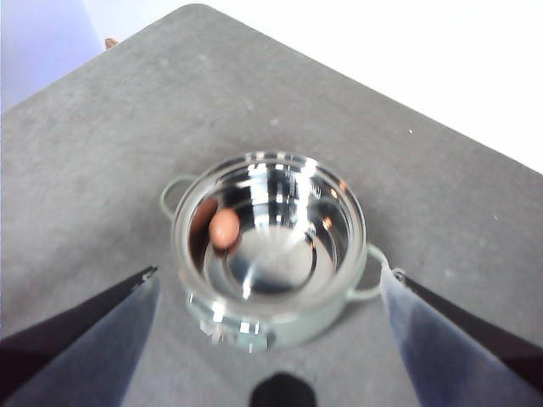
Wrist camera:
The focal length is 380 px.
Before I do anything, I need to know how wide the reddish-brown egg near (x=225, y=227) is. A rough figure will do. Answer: approx. 4cm
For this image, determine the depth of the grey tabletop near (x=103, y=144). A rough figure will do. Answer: approx. 70cm
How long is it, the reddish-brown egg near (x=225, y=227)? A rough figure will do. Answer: approx. 6cm
